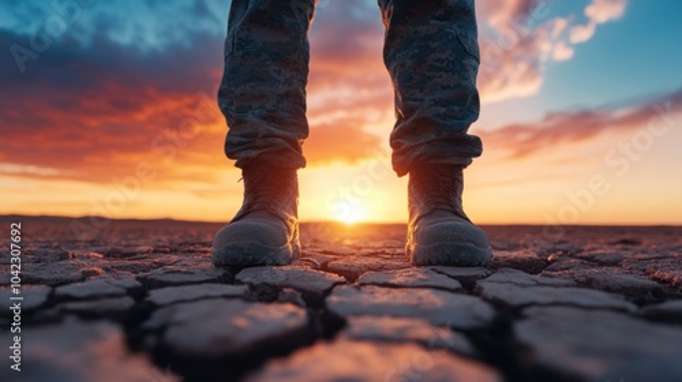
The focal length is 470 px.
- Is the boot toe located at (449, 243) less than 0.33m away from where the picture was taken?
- No
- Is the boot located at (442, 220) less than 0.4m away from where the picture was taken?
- No
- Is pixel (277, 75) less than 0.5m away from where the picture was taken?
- No
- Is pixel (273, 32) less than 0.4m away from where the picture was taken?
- No
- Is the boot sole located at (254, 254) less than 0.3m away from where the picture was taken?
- No
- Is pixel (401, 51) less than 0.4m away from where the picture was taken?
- No
